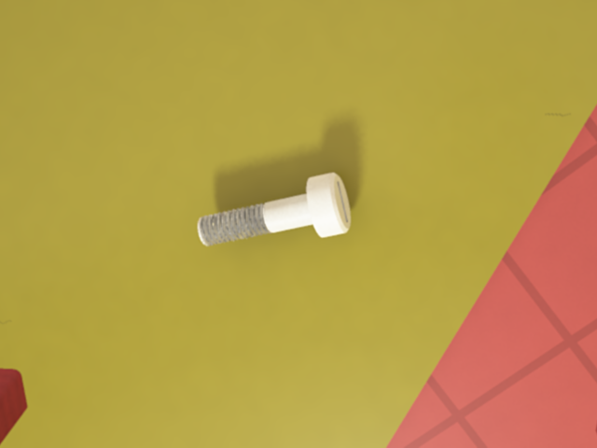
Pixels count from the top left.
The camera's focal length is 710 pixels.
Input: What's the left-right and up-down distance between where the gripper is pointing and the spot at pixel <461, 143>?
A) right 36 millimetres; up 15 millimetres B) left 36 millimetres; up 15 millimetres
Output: A)
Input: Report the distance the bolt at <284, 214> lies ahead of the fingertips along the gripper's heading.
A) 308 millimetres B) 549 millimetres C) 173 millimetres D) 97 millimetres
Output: D)
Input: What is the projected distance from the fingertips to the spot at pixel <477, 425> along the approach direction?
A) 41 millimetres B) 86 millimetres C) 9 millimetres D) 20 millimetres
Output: B)
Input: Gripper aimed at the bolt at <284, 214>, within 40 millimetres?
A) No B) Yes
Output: B)
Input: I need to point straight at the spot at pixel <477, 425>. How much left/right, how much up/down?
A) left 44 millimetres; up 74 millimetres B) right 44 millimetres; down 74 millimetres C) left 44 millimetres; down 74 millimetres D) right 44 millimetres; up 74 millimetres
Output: B)
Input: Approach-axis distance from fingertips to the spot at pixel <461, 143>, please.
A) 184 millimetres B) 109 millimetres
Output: B)
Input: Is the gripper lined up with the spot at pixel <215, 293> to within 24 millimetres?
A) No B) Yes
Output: A)
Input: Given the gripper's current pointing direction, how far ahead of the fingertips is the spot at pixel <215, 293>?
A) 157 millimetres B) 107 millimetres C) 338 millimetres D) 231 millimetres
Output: B)
